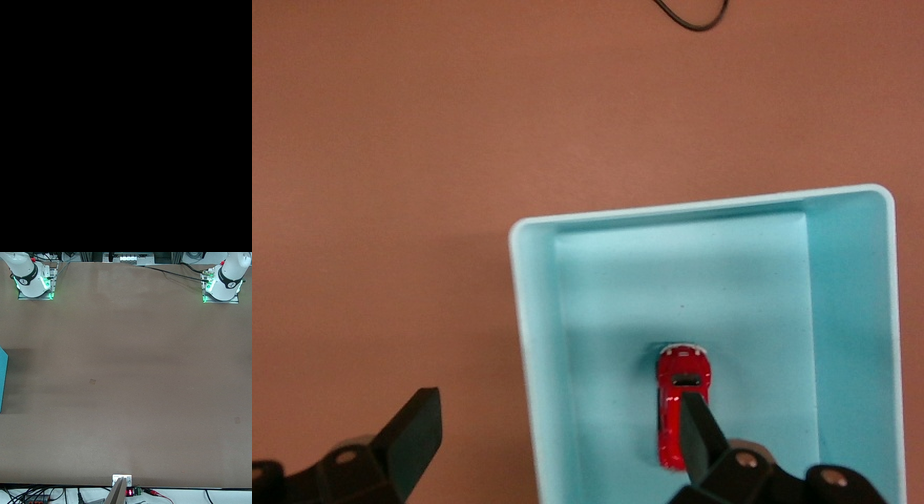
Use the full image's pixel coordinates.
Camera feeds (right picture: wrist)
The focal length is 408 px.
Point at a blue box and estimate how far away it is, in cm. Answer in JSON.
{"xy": [536, 346], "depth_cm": 28.9}
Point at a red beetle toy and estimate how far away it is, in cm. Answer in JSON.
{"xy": [675, 377], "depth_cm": 32.8}
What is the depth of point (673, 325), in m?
0.36
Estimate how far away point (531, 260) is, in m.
0.30
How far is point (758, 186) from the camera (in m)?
0.35
